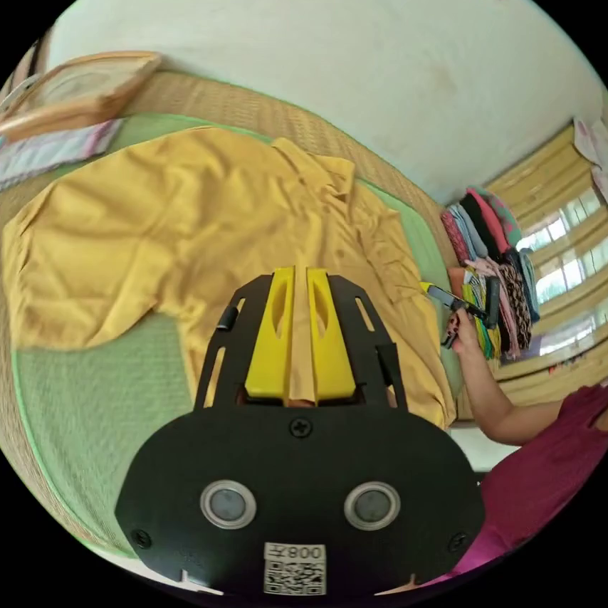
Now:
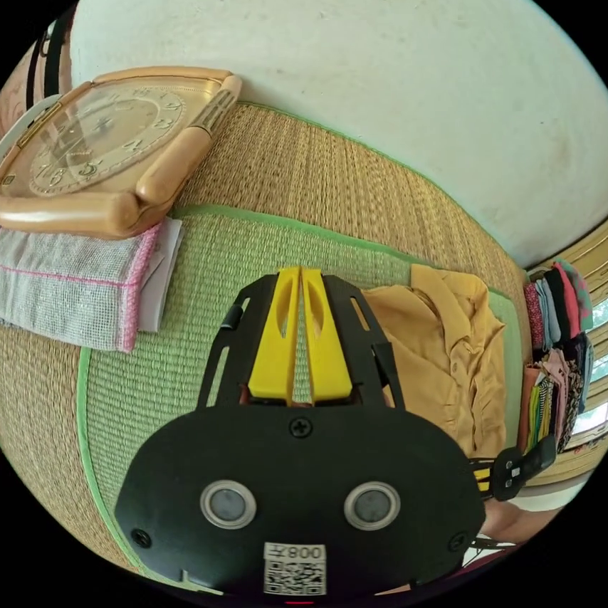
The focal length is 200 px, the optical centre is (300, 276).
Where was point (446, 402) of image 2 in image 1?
[315, 224]
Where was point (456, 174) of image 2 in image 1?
[332, 105]
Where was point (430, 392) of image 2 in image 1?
[289, 206]
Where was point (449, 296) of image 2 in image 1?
[295, 147]
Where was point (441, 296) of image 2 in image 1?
[287, 146]
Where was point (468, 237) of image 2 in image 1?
[348, 149]
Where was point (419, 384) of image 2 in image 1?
[274, 195]
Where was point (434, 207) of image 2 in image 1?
[308, 124]
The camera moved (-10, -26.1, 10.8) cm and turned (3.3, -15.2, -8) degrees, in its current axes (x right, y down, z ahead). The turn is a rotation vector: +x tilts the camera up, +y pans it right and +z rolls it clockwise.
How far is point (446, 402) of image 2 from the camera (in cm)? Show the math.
In image 1: (315, 224)
Lens distortion: too large to triangulate
Depth by eye ≈ 22.7 cm
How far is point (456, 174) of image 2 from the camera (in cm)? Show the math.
In image 1: (332, 105)
Lens distortion: too large to triangulate
Depth by eye ≈ 42.3 cm
